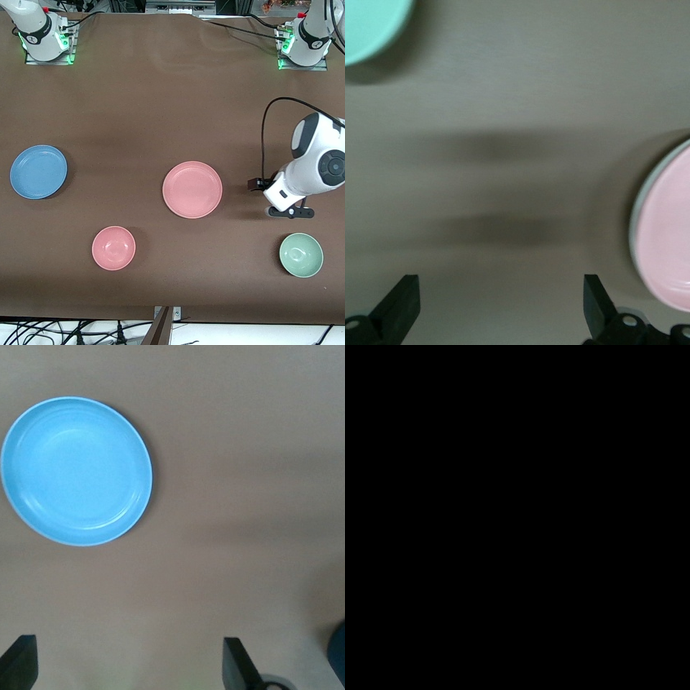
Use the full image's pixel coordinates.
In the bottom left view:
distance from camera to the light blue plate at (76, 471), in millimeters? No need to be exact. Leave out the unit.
433

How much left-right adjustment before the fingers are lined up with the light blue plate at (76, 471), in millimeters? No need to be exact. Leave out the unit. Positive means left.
93

